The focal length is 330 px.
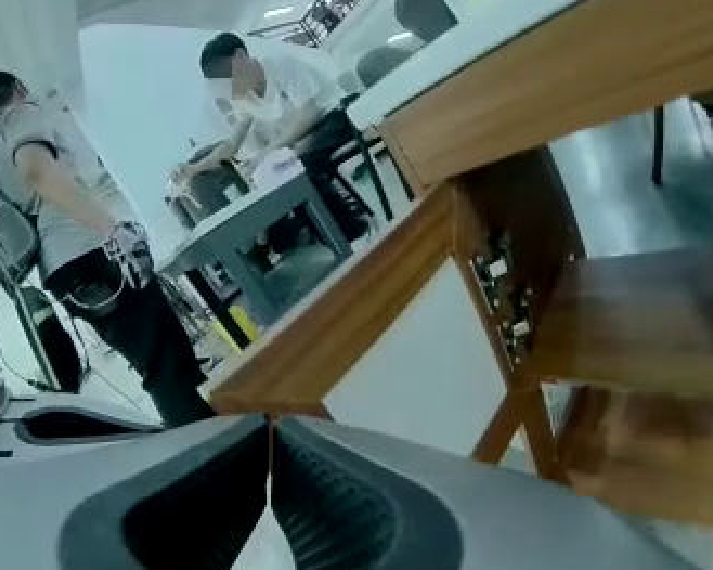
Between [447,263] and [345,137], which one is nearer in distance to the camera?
[447,263]

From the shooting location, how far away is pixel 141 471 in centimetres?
6.0

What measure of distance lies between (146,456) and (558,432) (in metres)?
0.66

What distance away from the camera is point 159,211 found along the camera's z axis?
8.350 ft

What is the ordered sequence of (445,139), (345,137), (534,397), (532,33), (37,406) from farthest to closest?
(345,137), (534,397), (445,139), (532,33), (37,406)

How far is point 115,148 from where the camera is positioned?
2331 mm

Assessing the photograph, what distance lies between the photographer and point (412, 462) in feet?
0.26

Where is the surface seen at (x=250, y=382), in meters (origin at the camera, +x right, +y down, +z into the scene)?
(-0.057, 0.055, 0.171)

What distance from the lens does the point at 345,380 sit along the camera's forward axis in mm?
217

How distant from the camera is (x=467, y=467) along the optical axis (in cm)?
7.9

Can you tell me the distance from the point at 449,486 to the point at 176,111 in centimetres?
388.9

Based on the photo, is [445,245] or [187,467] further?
[445,245]

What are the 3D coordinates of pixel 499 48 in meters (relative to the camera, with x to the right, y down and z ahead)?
(0.103, -0.152, 0.187)

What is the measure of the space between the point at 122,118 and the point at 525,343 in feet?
11.75

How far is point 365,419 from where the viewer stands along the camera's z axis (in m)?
0.23

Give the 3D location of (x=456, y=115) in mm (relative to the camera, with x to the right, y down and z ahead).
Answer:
(81, -128, 238)

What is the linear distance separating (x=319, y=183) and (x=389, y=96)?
3.621 ft

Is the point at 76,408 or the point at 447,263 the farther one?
the point at 447,263

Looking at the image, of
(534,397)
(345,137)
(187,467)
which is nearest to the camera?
(187,467)

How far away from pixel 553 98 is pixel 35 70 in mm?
3522

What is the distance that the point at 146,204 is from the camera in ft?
8.11

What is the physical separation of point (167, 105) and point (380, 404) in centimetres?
382.0

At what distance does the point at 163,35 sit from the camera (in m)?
2.87
